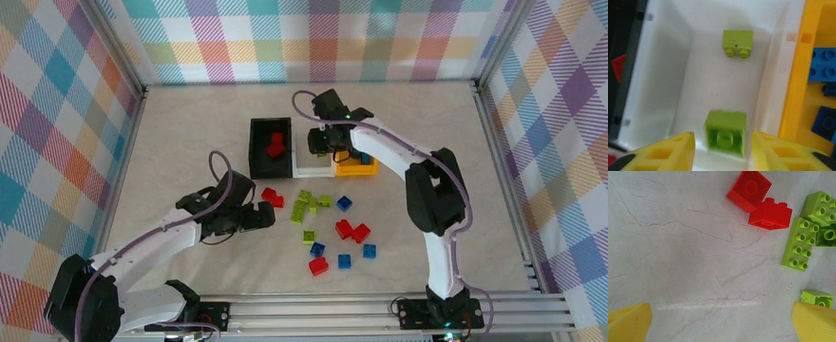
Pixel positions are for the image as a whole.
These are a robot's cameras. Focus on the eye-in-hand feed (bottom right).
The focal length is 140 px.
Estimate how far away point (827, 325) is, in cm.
6.4
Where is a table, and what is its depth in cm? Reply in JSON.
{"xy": [679, 260], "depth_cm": 14.7}
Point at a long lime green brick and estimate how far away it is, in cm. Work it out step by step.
Location: (799, 244)
Opposite edges: (787, 240), (812, 247)
Size in pixels = sqrt((812 - 787)**2 + (247 - 240)**2) = 26 px
Actual size ~ 3.3 cm
Distance = focal length * actual size / size in pixels = 140 * 3.3 / 26 = 17.8 cm
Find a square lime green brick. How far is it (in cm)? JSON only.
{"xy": [819, 207], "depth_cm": 16.1}
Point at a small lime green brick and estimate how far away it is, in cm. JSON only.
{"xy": [817, 298], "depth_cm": 17.7}
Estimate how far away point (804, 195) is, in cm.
17.8
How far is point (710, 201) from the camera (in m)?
0.15
